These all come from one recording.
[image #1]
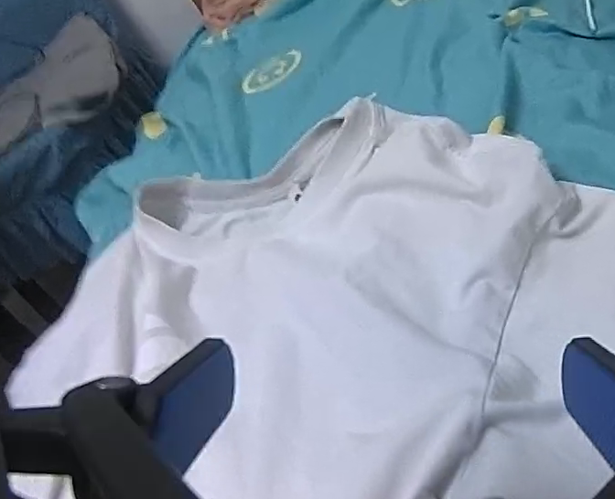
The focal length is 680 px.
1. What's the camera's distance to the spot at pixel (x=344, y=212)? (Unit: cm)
42.2 cm
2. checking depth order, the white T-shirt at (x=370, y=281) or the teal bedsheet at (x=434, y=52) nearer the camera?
the white T-shirt
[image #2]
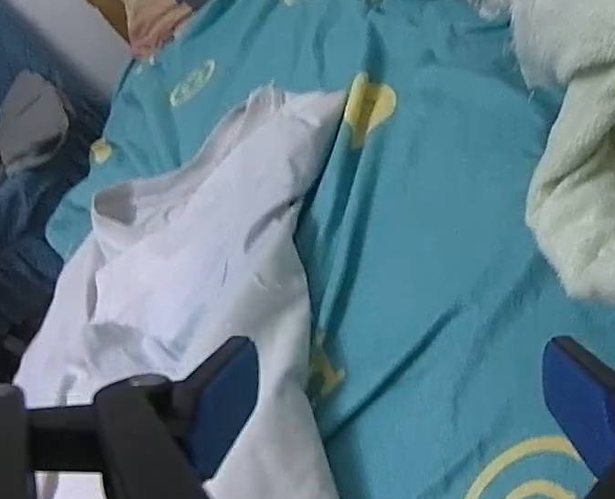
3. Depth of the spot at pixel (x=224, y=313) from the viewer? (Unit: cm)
43.2 cm
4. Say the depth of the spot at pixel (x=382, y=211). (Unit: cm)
44.6 cm
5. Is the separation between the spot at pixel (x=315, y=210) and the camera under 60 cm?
yes
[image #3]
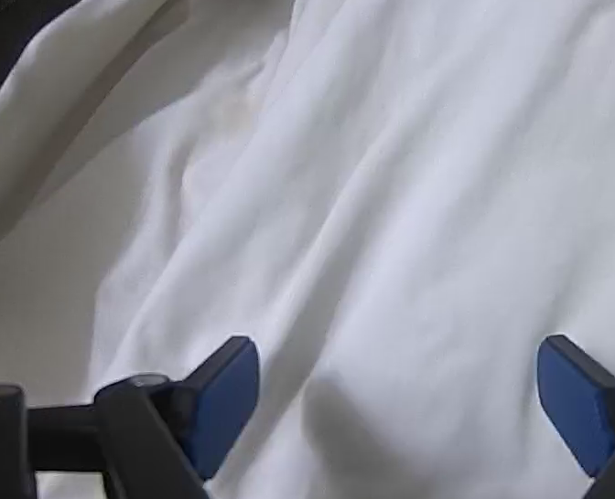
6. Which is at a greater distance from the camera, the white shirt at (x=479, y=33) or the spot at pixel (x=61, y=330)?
the spot at pixel (x=61, y=330)
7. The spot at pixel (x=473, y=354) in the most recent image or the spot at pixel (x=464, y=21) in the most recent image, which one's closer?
the spot at pixel (x=473, y=354) in the most recent image
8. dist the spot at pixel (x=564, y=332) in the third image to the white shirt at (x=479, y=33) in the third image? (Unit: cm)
10.3 cm
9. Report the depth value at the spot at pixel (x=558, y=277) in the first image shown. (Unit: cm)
34.2 cm
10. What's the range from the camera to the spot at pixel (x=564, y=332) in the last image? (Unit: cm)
16.8 cm
